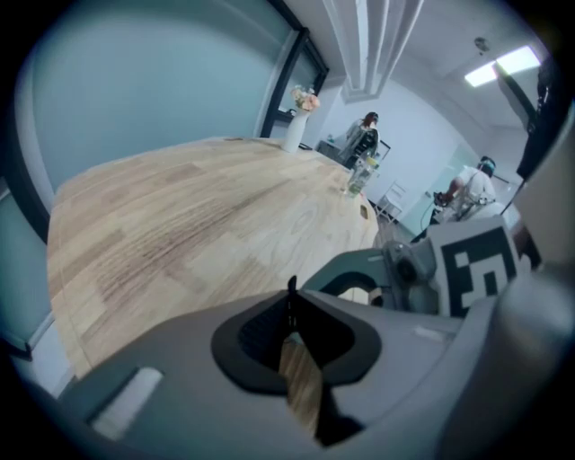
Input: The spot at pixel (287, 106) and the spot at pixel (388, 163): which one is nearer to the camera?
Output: The spot at pixel (287, 106).
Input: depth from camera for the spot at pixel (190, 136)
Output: 687 millimetres.
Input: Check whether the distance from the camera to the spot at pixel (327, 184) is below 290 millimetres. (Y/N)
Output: N.
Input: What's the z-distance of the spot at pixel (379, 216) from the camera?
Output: 2847 millimetres.
